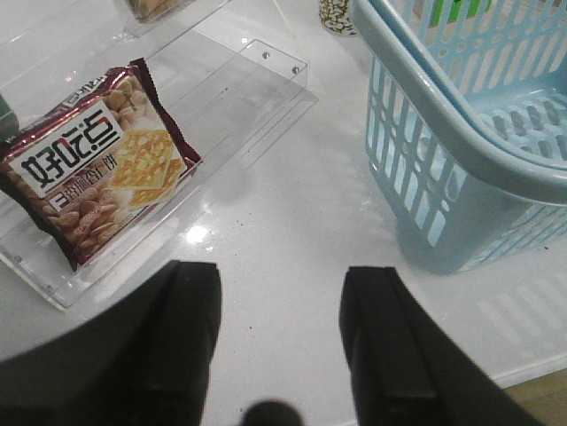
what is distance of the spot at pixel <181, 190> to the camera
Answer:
The camera is separated from the spot at pixel <181, 190> by 17.0 in.
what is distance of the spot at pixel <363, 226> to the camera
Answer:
The camera is separated from the spot at pixel <363, 226> by 16.1 in.
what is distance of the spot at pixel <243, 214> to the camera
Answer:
The camera is separated from the spot at pixel <243, 214> by 16.5 in.
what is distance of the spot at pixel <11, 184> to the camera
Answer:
The camera is separated from the spot at pixel <11, 184> by 12.1 in.
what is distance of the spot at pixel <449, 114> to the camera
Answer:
The camera is separated from the spot at pixel <449, 114> by 9.3 in.
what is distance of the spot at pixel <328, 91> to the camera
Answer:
The camera is separated from the spot at pixel <328, 91> by 20.2 in.
